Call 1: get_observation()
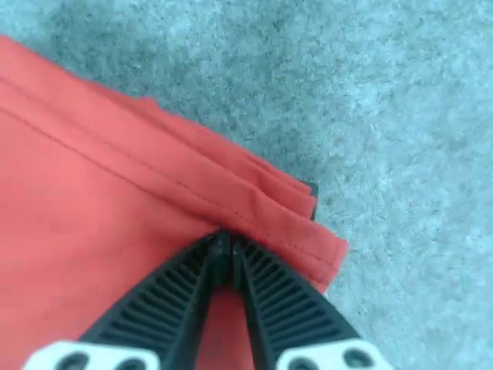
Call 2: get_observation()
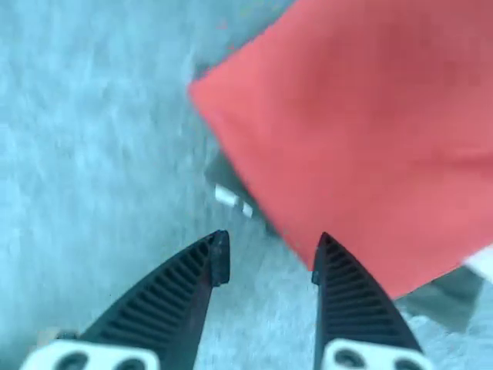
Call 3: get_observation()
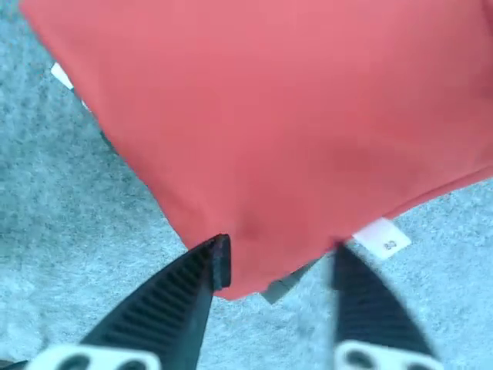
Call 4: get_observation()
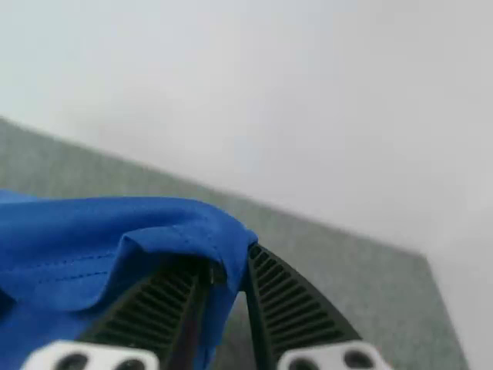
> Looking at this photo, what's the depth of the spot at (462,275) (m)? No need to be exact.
0.59 m
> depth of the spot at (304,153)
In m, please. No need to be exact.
0.57 m
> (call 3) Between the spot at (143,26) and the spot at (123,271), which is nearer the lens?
the spot at (143,26)
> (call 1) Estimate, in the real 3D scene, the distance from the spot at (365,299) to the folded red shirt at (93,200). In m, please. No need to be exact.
0.14 m
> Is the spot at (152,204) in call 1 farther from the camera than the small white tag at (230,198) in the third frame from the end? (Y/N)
N
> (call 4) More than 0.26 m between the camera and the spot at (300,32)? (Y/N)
Y
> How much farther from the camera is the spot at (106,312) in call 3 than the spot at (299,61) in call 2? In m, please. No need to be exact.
0.06 m
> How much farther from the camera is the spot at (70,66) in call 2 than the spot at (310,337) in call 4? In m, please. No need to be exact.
0.10 m
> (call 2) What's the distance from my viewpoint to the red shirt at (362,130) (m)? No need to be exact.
0.18 m
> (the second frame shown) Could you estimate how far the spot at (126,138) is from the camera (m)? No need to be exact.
0.20 m
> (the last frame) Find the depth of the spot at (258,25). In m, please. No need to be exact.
0.45 m
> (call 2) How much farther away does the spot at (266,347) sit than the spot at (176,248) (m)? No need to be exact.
0.04 m
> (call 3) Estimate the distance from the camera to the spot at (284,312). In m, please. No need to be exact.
0.25 m
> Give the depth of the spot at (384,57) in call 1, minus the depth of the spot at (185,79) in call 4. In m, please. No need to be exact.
-0.33 m
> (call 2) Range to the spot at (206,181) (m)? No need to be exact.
0.21 m
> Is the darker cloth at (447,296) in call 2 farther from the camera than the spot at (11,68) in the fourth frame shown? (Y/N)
N
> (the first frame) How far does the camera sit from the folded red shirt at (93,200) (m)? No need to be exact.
0.13 m
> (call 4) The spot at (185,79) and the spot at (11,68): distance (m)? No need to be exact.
0.26 m
